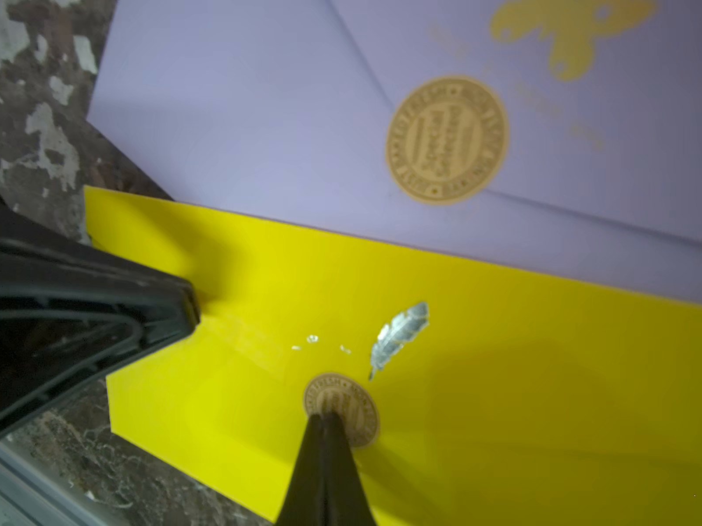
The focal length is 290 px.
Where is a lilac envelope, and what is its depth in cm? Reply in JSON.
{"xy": [245, 114], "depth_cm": 8.6}
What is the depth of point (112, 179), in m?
0.114
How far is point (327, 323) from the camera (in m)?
0.090
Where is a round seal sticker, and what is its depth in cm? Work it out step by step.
Pixel: (360, 400)
Endpoints: (309, 382), (378, 432)
Size in the image = √((378 − 309)² + (432 − 382)²) = 85 px
Real size ≈ 2.5 cm
Distance from the camera = focal length × real size / size in the image = 290 × 2.5 / 85 = 8.5 cm
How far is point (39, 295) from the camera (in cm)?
6.8
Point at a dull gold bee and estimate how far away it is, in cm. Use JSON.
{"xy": [565, 41], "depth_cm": 5.8}
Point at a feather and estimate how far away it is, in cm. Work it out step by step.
Pixel: (398, 335)
Endpoints: (371, 359), (428, 304)
Size in the image = √((428 − 371)² + (359 − 304)²) = 79 px
Real size ≈ 2.2 cm
Distance from the camera = focal length × real size / size in the image = 290 × 2.2 / 79 = 8.1 cm
